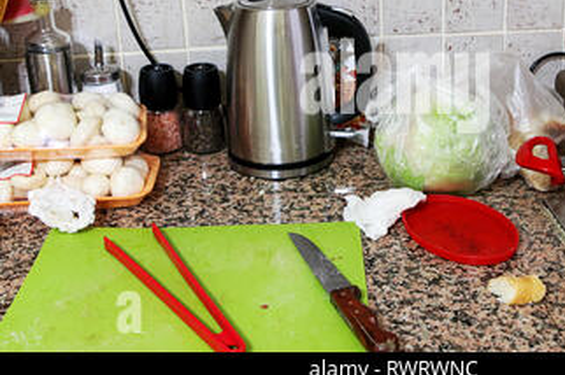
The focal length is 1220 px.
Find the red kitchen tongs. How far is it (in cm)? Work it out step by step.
Pixel: (176, 305)
Endpoints: (106, 237), (243, 351)
Apparent size = sqrt((243 - 106)^2 + (351 - 237)^2) = 178 px
Real size: about 18.3 cm
Depth = focal length * real size / apparent size = 1220 * 18.3 / 178 = 125.4 cm
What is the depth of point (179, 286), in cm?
135.7
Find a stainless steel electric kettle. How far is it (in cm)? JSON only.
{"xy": [283, 83], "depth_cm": 152.5}
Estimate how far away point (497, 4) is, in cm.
174.1
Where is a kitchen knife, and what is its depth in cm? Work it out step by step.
Pixel: (346, 298)
Endpoints: (293, 233), (388, 351)
Apparent size = sqrt((388 - 293)^2 + (351 - 233)^2) = 151 px
Real size: about 16.0 cm
Depth = focal length * real size / apparent size = 1220 * 16.0 / 151 = 129.3 cm
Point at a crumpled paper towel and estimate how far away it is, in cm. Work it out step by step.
Pixel: (379, 209)
Endpoints: (344, 219), (423, 195)
Apparent size = sqrt((423 - 344)^2 + (219 - 195)^2) = 83 px
Real size: about 9.9 cm
Depth = focal length * real size / apparent size = 1220 * 9.9 / 83 = 145.5 cm
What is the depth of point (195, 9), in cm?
168.9
